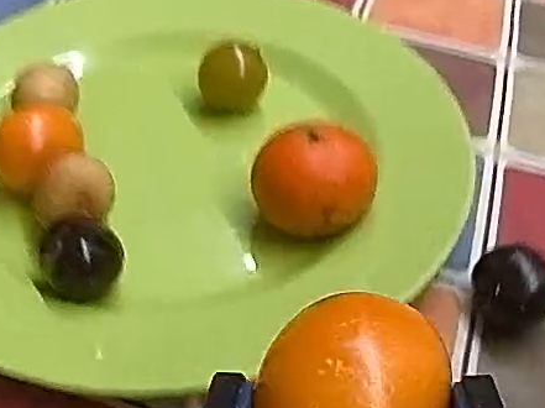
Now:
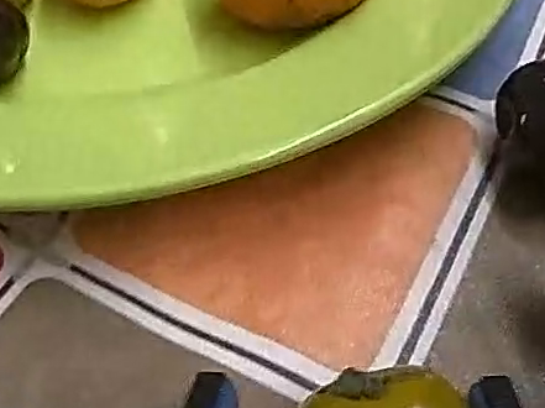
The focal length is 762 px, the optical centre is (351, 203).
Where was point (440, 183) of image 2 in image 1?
[443, 336]
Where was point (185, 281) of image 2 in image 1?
out of view
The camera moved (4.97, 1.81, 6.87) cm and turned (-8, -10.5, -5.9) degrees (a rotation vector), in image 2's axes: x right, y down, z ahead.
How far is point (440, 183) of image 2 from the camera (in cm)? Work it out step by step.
Same point in image 1: (443, 336)
Lens distortion: small
With the camera's turn undone = (443, 336) rotated by (8, 10.5, 5.9) degrees = (578, 247)
Shift in x = 578 − 440 = 138 px
Pixels from centre = 578 − 351 = 227 px
Depth = (focal length × move right − pixels from centre × move ahead) ÷ shift = (762 × 4.97 − 227 × 6.87) ÷ 138 = (3787.14 − 1559.49) ÷ 138 = 2227.65 ÷ 138 = 16.1 cm
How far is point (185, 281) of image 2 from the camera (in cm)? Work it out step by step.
Same point in image 1: out of view, so can't triangulate
Depth by eye ≈ 14.4 cm
